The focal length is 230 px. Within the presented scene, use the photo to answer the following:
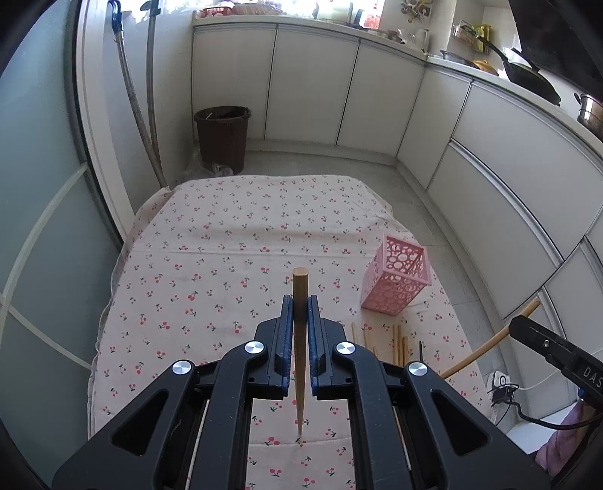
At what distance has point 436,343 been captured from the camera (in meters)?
0.32

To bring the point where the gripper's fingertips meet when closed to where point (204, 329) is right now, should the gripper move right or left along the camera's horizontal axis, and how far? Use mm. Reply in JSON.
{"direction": "left", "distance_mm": 136}

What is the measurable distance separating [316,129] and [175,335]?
1.18 metres

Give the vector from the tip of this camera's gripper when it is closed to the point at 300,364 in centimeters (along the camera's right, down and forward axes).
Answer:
(0.0, 4.0, 0.4)

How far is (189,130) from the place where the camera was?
954mm

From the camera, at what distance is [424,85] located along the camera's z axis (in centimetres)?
89.7

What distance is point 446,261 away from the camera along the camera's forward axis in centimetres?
84.4

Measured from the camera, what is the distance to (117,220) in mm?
346

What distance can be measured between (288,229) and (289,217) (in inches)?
1.46

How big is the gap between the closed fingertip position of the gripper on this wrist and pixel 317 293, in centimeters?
23.7

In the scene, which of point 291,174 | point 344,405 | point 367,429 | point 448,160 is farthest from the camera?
point 291,174

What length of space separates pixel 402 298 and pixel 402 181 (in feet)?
3.69

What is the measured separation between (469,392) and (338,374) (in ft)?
1.26

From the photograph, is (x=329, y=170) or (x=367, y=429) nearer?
(x=367, y=429)

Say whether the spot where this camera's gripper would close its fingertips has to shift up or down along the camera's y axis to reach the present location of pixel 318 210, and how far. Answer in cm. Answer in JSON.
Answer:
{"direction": "up", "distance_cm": 11.2}

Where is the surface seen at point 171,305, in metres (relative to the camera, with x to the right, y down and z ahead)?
(-0.197, 0.090, 0.305)

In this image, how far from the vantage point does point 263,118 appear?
105.8 cm

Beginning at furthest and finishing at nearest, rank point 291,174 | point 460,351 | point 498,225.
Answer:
point 291,174
point 498,225
point 460,351

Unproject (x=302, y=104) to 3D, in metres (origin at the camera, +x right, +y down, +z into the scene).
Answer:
(0.007, -0.714, 1.021)

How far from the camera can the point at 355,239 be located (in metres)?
0.45

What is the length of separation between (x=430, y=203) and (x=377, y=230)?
76.6cm

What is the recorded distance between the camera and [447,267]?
82.1 cm

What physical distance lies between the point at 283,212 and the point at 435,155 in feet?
2.97

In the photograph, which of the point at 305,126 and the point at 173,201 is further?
the point at 305,126

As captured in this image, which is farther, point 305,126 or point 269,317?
point 305,126

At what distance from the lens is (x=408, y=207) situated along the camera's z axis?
3.511 feet

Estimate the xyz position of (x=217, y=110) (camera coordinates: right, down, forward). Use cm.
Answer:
(-39.8, -64.7, 91.8)
